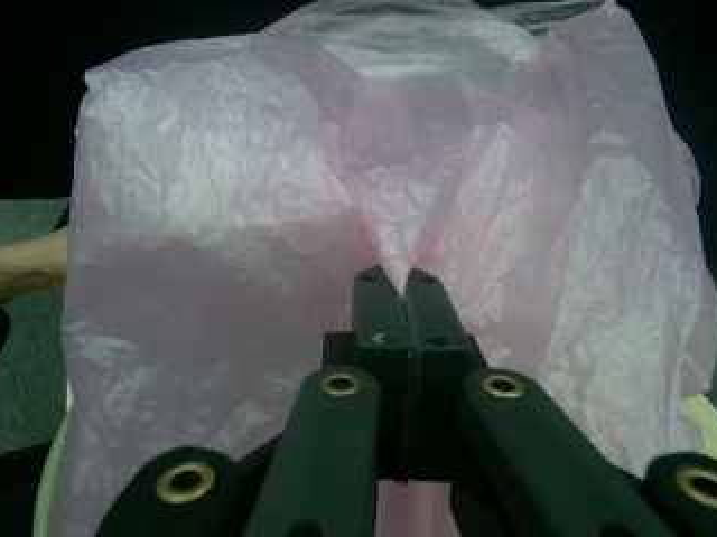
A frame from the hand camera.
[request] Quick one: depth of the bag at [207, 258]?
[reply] 14.5 cm
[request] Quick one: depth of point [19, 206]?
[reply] 150.6 cm
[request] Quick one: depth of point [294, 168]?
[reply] 14.9 cm
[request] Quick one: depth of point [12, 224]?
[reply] 145.4 cm
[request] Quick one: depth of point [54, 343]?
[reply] 121.1 cm
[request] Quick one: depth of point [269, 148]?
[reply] 15.4 cm
